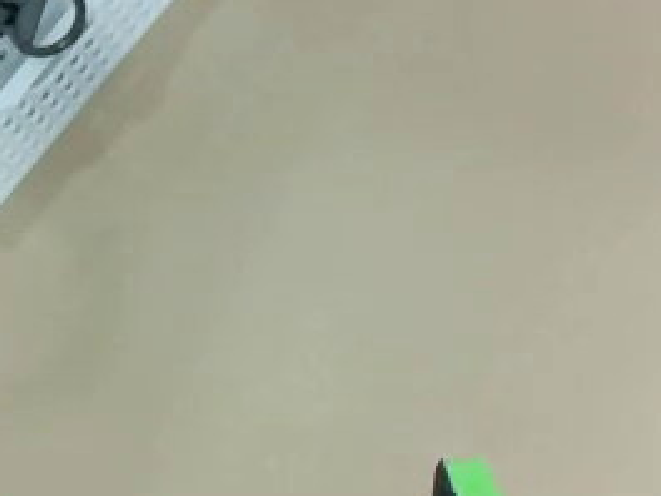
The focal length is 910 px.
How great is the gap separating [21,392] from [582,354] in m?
0.283

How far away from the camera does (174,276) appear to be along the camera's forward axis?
0.456m

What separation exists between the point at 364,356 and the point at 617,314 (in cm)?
12.2

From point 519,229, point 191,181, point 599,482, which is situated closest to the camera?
point 599,482

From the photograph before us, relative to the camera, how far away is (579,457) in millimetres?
402

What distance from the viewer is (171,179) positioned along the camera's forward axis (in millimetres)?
469

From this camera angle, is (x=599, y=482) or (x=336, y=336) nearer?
(x=599, y=482)

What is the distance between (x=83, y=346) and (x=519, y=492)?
0.228 metres

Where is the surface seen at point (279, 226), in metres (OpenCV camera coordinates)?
(-0.025, -0.011, 0.452)

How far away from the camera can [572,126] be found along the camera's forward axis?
44.1cm

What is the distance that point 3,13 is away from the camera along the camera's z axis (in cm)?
42.2

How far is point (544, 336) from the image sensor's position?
41.8cm

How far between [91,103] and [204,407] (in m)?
0.180

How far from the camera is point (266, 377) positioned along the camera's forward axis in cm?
43.5

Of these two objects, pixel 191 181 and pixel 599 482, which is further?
pixel 191 181

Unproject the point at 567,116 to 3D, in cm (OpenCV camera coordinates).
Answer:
(11.9, -6.4, 44.2)

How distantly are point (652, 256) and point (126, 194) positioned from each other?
0.269 m

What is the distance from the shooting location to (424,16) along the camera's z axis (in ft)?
1.533

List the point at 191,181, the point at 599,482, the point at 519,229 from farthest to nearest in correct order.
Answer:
the point at 191,181
the point at 519,229
the point at 599,482

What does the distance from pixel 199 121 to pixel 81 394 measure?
15.5 centimetres

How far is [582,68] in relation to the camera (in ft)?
1.466

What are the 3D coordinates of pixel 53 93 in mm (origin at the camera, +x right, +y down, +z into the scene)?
(-141, -80, 450)
